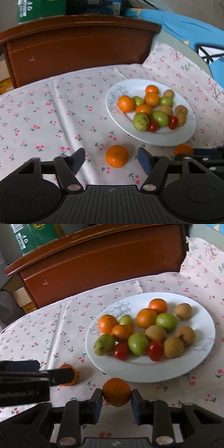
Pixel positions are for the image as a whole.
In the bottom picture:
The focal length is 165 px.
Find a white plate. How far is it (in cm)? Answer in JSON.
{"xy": [204, 318], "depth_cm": 23.4}
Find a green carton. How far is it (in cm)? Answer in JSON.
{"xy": [31, 227], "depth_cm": 26.6}
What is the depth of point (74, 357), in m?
0.272
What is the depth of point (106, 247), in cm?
33.4
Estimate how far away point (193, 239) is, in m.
0.274
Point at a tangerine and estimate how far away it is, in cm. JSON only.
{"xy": [117, 392], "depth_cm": 13.4}
